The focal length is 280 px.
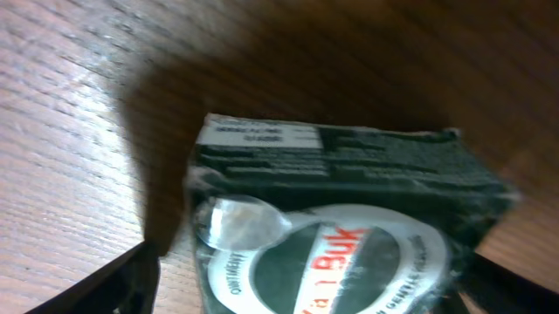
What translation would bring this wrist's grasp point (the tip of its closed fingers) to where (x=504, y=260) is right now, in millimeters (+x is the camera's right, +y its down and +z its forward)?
(87, 5, 12)

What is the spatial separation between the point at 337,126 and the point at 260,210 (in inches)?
1.19

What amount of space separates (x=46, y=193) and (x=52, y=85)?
0.036 meters

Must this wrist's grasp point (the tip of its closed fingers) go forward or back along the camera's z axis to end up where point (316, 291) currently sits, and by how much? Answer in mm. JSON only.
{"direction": "back", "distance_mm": 32}

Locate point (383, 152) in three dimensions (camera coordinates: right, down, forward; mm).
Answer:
(24, -1, 62)

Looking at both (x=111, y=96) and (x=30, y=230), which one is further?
(x=30, y=230)

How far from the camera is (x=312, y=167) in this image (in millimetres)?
55

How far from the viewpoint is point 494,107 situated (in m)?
0.068

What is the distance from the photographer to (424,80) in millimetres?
64

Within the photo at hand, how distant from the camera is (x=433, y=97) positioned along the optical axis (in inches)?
2.60

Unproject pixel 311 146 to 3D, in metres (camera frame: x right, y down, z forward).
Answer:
(0.007, -0.002, 0.061)

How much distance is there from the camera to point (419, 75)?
6.3 cm

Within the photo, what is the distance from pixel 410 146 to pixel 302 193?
3.1 centimetres

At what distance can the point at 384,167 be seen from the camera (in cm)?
5.8

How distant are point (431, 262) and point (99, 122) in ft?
0.269

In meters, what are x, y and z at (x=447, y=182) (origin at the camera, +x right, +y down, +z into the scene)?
(0.034, 0.005, 0.055)

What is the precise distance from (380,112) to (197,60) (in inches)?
1.71

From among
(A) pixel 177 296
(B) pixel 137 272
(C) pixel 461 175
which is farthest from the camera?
(A) pixel 177 296

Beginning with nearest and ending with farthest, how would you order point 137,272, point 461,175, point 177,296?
point 461,175
point 137,272
point 177,296

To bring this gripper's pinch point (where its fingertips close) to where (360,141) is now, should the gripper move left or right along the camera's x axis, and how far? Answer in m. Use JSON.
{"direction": "right", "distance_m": 0.019}

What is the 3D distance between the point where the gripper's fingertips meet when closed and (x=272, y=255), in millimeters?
40

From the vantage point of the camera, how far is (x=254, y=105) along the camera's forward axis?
66mm

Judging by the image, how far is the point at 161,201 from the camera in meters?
0.083

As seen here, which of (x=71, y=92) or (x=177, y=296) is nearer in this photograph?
(x=71, y=92)

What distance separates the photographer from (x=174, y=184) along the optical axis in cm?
7.9

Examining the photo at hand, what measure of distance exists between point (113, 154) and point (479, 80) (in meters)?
0.090

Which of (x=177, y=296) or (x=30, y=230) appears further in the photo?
(x=177, y=296)
